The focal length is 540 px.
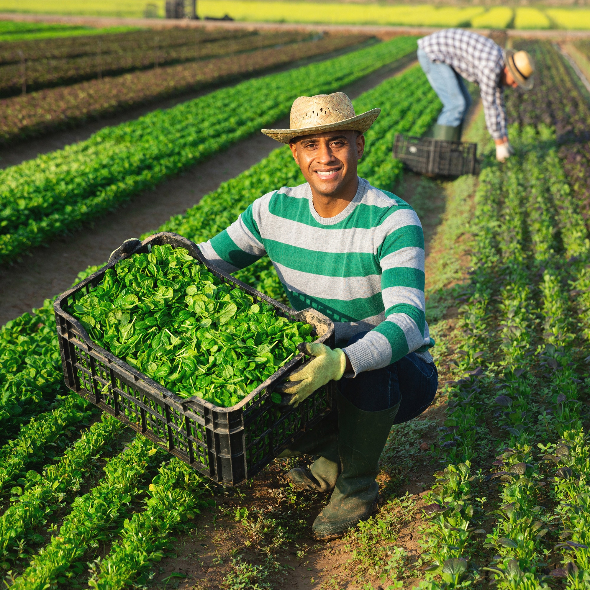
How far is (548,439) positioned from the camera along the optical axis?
10.4 feet

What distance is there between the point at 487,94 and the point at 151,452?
7.31 m

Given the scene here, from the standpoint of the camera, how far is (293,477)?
3.07 meters

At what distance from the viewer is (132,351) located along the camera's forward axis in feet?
7.56

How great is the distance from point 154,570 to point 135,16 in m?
60.4

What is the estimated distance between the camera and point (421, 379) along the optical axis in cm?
275

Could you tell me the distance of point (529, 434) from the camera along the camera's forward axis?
3.21 m

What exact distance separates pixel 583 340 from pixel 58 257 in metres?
5.76

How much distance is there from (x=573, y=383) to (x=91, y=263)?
5.43m

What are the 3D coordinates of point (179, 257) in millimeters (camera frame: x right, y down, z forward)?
(-596, -196, 2818)

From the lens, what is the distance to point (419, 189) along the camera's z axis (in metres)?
8.93

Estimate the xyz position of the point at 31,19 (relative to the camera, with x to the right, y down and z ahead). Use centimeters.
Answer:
(-2006, -2096, 4141)

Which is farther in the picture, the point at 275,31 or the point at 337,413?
the point at 275,31

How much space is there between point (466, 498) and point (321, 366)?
109cm

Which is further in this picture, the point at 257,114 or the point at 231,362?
the point at 257,114

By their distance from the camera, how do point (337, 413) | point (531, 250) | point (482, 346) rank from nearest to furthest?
1. point (337, 413)
2. point (482, 346)
3. point (531, 250)

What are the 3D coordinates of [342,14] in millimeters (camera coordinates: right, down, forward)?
(4904, -29070, 56406)

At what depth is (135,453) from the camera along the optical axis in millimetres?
3113

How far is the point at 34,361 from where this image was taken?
3.86m

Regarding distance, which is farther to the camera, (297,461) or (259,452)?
(297,461)

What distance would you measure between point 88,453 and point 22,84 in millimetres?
14828

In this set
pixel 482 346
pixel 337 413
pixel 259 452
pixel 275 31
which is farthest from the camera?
pixel 275 31

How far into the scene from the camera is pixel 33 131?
35.3 ft
